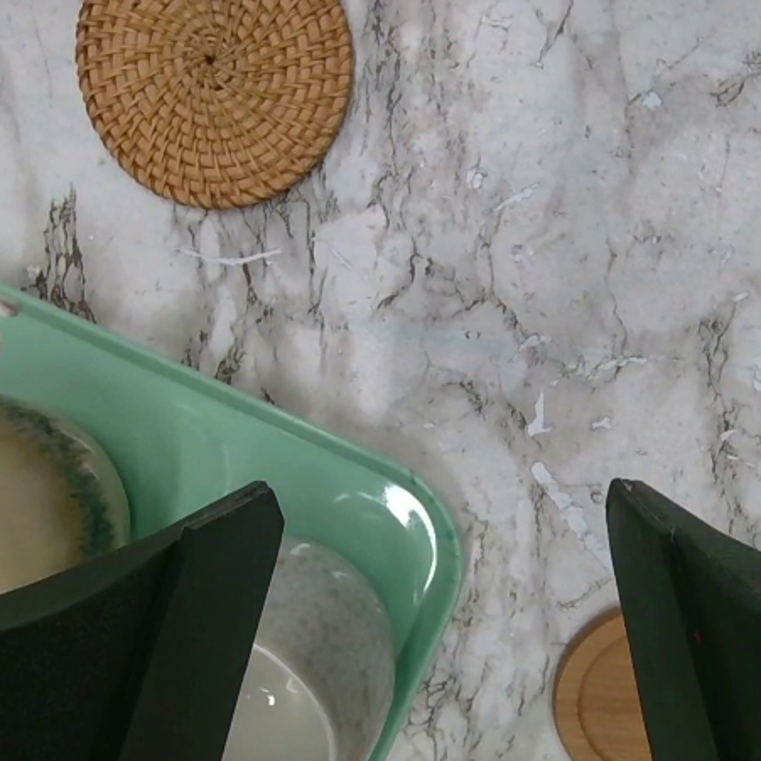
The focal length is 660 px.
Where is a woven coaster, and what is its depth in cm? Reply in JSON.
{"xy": [218, 97], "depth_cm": 25.3}
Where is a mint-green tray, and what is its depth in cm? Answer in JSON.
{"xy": [184, 437], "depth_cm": 27.1}
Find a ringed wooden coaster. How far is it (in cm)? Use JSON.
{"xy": [596, 699], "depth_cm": 27.6}
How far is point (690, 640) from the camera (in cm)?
9.7
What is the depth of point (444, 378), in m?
0.268
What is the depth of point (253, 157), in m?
0.254
